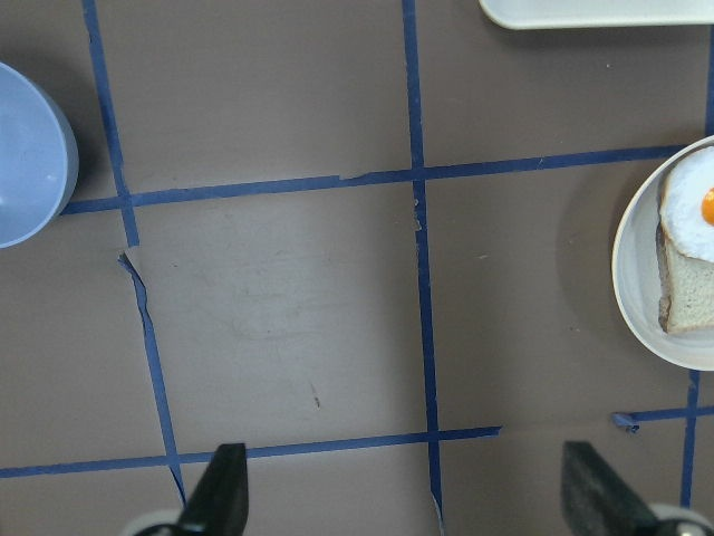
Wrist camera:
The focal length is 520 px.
### Can you tell if point (334, 98) is more than 70 cm away from the camera?
(1) No
(2) Yes
1

### Can you tell if point (688, 463) is more than 70 cm away from the camera?
(1) No
(2) Yes
1

### Can you tell if point (531, 491) is more than 30 cm away from the camera?
(1) No
(2) Yes
2

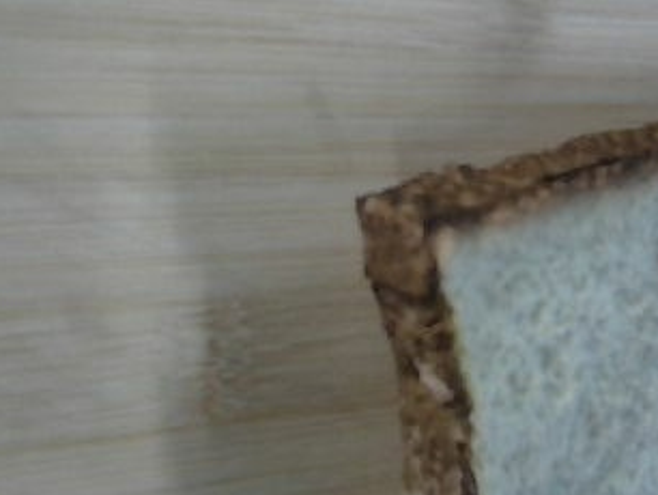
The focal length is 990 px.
### Can you tell if point (145, 229) is more than 7 cm away from the camera?
(1) Yes
(2) No
1

### Can you tell if point (295, 472) is more than 7 cm away from the camera?
(1) No
(2) Yes
2

### Can you tell if point (560, 235) is more than 23 cm away from the camera?
(1) No
(2) Yes
1

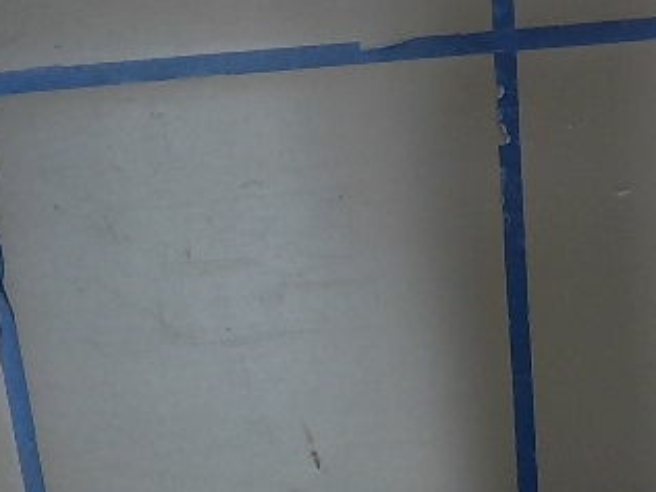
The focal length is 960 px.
### Can you tell if point (262, 111) is more than 70 cm away from the camera?
(1) No
(2) Yes
1

### Can you tell if point (210, 364) is more than 93 cm away from the camera?
(1) Yes
(2) No
2

### Can you tell if point (553, 457) is more than 20 cm away from the camera?
(1) No
(2) Yes
2

